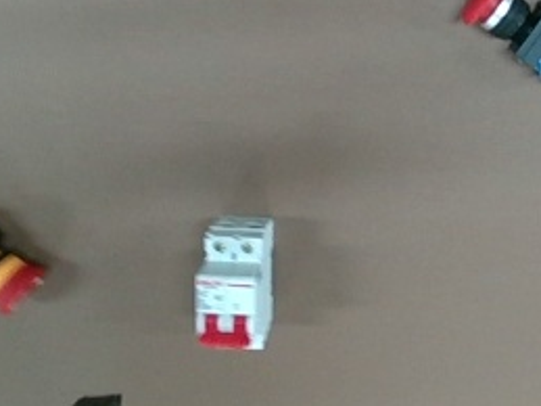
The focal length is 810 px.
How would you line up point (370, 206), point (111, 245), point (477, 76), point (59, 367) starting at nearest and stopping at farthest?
1. point (477, 76)
2. point (370, 206)
3. point (111, 245)
4. point (59, 367)

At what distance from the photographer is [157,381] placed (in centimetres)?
61.3

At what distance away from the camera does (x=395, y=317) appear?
568 millimetres

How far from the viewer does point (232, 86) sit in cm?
53.1

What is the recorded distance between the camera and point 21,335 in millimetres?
616

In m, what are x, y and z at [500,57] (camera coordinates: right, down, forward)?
(0.146, -0.092, 0.495)

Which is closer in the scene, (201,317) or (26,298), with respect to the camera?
(201,317)

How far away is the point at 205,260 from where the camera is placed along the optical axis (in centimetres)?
52.7

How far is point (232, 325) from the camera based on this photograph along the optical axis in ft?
1.678

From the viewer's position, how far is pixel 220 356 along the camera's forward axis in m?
0.599

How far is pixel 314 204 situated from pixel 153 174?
0.108m

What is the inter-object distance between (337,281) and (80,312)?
0.593ft

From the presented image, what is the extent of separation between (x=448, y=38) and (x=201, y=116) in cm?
16.8

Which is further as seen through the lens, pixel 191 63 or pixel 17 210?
pixel 17 210

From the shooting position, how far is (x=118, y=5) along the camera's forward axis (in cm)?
52.5

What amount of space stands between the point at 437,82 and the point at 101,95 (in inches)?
8.60

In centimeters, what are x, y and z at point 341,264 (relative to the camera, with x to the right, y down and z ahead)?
(5.0, 4.1, 56.1)

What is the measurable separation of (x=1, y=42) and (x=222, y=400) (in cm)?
28.8

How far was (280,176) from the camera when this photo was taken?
54.6 centimetres

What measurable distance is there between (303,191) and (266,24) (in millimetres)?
114

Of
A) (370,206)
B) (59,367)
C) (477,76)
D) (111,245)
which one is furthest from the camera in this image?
(59,367)

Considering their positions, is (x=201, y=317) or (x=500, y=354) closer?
(x=201, y=317)

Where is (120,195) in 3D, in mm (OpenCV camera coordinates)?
(-98, -7, 569)
